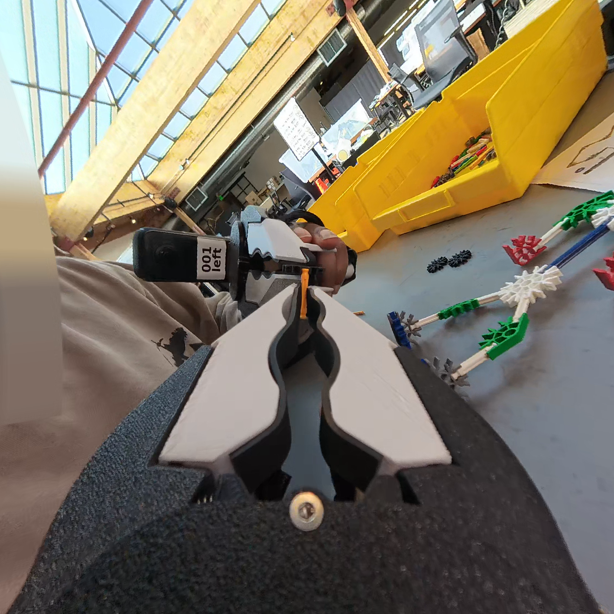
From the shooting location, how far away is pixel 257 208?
231 mm

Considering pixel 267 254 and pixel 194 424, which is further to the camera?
pixel 267 254

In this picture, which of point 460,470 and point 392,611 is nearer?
point 392,611

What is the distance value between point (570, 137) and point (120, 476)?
19.33 inches

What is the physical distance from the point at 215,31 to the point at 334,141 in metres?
3.129

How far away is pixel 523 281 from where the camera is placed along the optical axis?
0.215m

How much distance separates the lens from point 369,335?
101mm

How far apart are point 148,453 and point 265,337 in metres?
0.047

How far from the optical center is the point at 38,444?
0.705 ft

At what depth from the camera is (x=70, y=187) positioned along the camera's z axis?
16.503 ft

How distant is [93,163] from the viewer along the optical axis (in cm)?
492.6

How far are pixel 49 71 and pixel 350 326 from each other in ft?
23.338

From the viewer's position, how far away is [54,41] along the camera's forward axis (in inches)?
182.31

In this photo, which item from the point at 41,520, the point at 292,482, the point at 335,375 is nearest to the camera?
the point at 335,375

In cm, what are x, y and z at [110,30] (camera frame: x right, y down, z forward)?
(-310.4, -436.5, 494.4)

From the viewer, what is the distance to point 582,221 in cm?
23.8

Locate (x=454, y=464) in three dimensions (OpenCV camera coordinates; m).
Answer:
(0.031, 0.033, 0.062)

